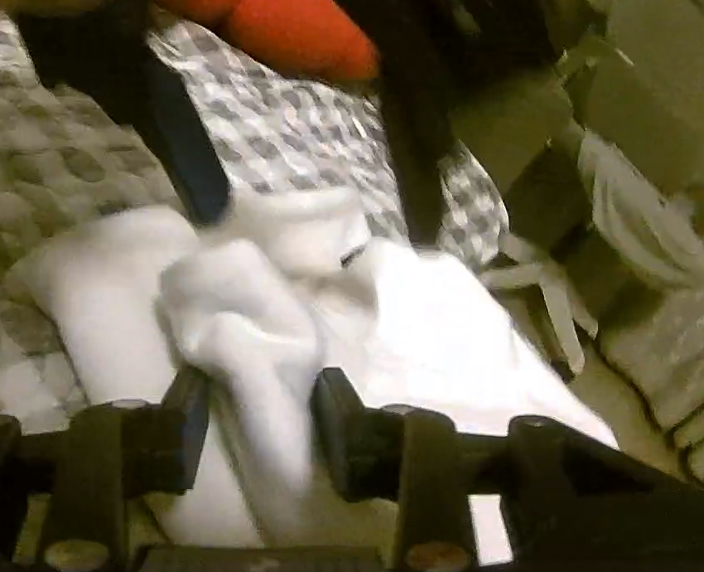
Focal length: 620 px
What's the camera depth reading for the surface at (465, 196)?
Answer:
Roughly 620 millimetres.
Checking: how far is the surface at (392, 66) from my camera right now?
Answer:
Roughly 125 millimetres.
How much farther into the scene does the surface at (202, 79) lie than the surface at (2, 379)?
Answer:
The gap is 207 millimetres.
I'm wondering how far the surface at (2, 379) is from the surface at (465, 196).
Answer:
I'd say 527 millimetres.
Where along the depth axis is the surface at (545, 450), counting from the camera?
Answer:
81 millimetres from the camera.
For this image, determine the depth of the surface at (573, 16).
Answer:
Roughly 1448 millimetres from the viewpoint.
